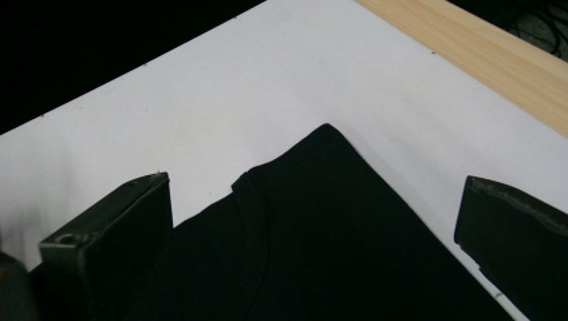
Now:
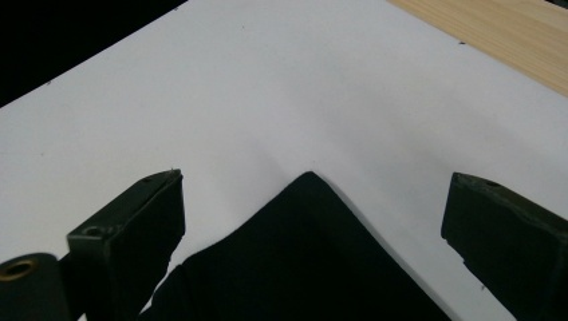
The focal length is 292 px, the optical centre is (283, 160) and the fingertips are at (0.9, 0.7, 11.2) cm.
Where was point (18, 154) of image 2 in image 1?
[128, 110]
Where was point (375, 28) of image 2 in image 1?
[377, 40]
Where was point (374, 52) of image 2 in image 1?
[375, 56]
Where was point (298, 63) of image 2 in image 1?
[322, 60]
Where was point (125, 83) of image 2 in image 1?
[200, 67]
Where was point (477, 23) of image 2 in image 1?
[450, 41]
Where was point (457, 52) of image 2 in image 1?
[429, 59]
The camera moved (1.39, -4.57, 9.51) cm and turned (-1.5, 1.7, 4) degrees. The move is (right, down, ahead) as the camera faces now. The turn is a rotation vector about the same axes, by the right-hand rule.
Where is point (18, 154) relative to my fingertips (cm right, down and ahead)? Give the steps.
In image 1: (128, 110)
Lens distortion: small
Corrected for the turn = (128, 110) rotated by (1.5, -1.7, -4) degrees = (113, 113)
Parallax in x = 113 - 18 = 95 px
Pixels from centre = 113 - 283 = -170 px
Depth = (focal length · move right - pixels from centre · move ahead) / parallax = (292 · 1.39 - (-170) · 9.51) / 95 = (405.88 - (-1616.7)) / 95 = 2022.58 / 95 = 21.3 cm
Right of the camera ≈ -19.6 cm
Down from the camera ≈ -0.4 cm
From the fingertips = (right, down, depth) - fingertips = (-19.6, -0.4, 21.3) - (0.9, 0.7, 11.2) = (-20.5, -1.1, 10.1) cm
Is that point where the fingertips would close? no
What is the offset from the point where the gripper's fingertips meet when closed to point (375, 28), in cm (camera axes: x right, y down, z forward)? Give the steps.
In image 1: (377, 40)
Lens distortion: small
Corrected for the turn = (377, 40) rotated by (1.5, -1.7, -4) degrees = (360, 26)
Parallax in x = 360 - 375 = -15 px
Pixels from centre = 360 - 283 = 77 px
Depth = (focal length · move right - pixels from centre · move ahead) / parallax = (292 · 1.39 - 77 · 9.51) / (-15) = (405.88 - 732.27) / (-15) = -326.39 / (-15) = 21.8 cm
Right of the camera = (x - centre x) · depth / focal length = (375 - 283) · 21.8 / 292 = 6.9 cm
Down from the camera = (y - centre y) · depth / focal length = (28 - 160) · 21.8 / 292 = -9.9 cm
From the fingertips = (right, down, depth) - fingertips = (6.9, -9.9, 21.8) - (0.9, 0.7, 11.2) = (6.0, -10.6, 10.6) cm
Is that point where the fingertips would close? no
